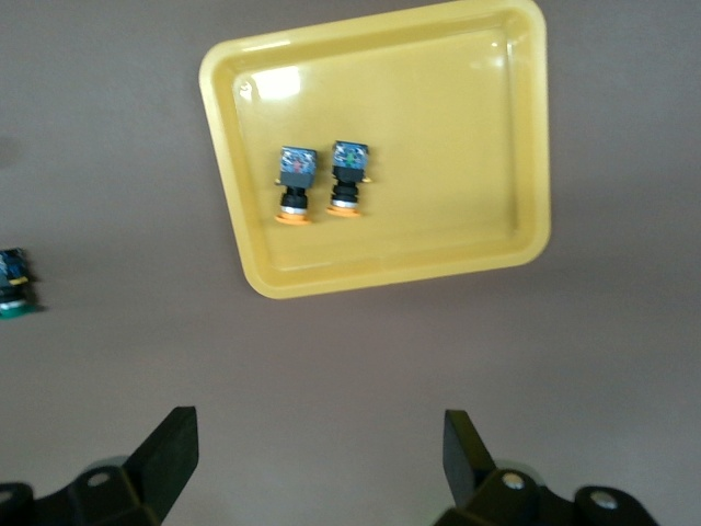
Distance of the yellow tray at [439, 87] from the gripper fingertips, in mm?
about 377 millimetres
